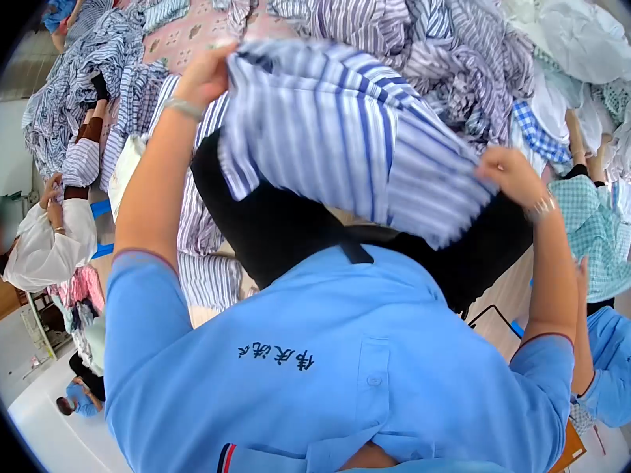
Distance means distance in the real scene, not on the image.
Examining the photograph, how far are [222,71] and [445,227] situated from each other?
426mm

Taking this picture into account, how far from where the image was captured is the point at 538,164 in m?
0.549

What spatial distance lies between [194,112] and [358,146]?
22.8 cm

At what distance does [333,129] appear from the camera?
270mm

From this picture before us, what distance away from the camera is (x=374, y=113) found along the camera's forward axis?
9.98 inches

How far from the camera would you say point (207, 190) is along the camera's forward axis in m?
0.373

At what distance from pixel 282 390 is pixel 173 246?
216 millimetres

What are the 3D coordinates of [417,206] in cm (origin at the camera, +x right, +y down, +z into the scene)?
(14.4, -4.3, 32.1)

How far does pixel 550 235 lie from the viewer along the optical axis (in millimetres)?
198

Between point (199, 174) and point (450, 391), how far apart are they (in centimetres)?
44.0

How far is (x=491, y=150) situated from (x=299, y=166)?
272 mm

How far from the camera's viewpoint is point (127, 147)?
693 mm

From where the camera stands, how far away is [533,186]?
21.3 cm

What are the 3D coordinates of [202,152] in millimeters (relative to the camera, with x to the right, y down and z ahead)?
(-185, -135, 345)

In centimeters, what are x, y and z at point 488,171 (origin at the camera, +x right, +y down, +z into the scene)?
(24.7, -9.5, 27.3)

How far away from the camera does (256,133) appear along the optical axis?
0.286 metres

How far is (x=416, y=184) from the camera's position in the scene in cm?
30.5
